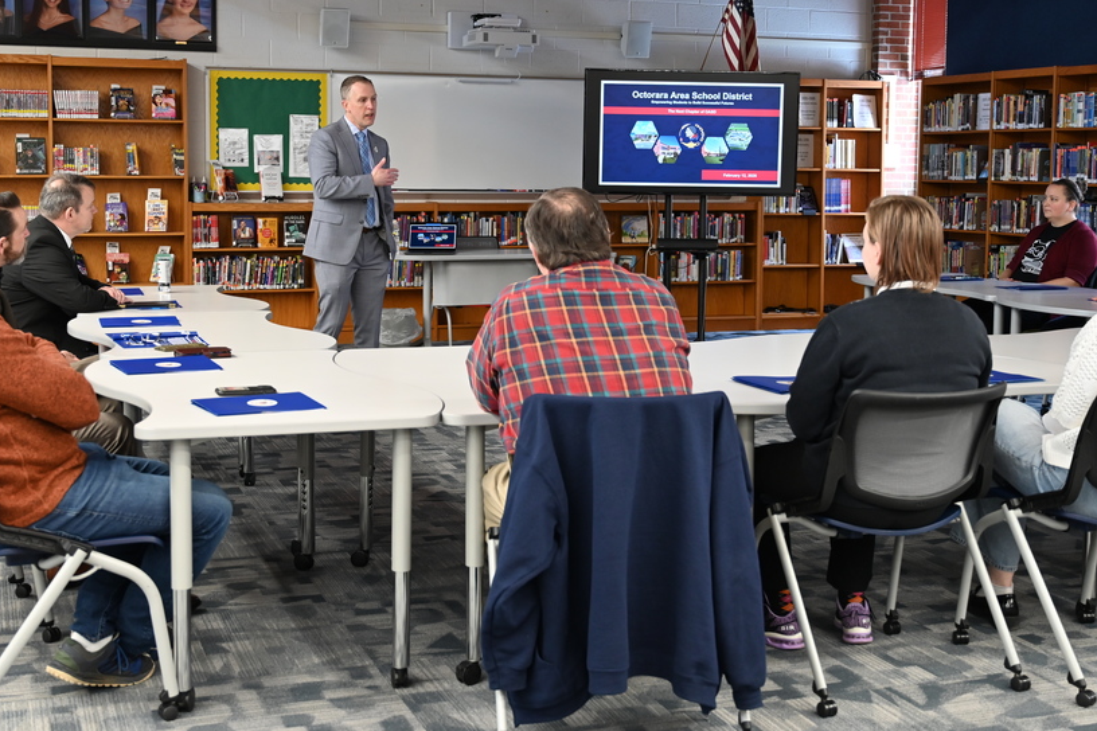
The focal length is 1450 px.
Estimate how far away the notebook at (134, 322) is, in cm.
569.6
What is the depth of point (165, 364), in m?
4.52
